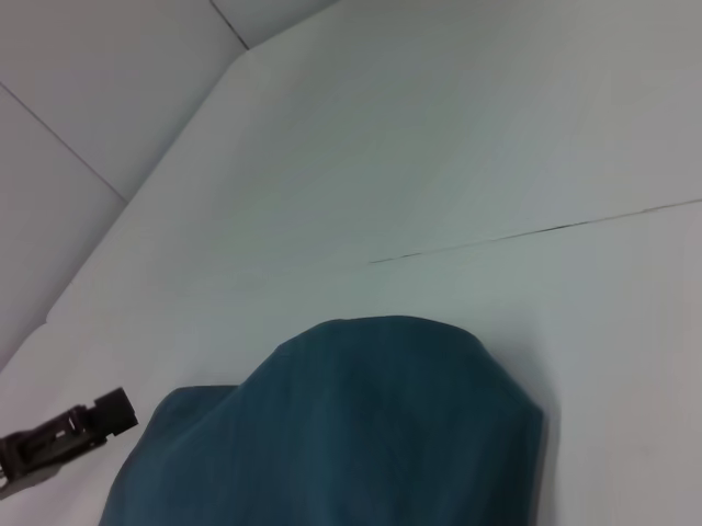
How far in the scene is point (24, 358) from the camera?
0.812 m

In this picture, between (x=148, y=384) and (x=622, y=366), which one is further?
(x=148, y=384)

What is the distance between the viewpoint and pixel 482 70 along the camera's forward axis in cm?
60.9

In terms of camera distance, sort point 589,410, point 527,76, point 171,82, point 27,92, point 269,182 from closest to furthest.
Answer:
point 589,410
point 527,76
point 269,182
point 27,92
point 171,82

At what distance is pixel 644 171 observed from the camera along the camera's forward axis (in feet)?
1.321

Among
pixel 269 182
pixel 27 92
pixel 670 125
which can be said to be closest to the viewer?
pixel 670 125

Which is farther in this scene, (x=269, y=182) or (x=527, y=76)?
(x=269, y=182)

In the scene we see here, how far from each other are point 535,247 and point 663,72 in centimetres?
15.8

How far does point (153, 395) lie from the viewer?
57.1cm

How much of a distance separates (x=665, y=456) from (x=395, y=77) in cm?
52.4

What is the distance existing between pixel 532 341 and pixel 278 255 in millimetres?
296

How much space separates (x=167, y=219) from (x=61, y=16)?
1.174ft

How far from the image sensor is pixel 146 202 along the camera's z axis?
0.943 metres

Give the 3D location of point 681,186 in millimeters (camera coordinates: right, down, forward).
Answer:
(182, -45, 377)

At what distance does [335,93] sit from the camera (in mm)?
789

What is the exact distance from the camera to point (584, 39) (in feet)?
1.773

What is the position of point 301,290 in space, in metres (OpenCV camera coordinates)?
(-0.046, 0.021, 0.543)

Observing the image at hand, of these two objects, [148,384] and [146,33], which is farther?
[146,33]

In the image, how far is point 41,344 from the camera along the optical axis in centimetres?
81.0

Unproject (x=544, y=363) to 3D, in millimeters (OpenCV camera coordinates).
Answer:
(99, 51, 352)

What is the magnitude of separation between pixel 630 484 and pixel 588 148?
0.240m

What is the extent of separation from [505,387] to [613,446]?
0.060m

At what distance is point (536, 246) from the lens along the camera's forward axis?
414mm
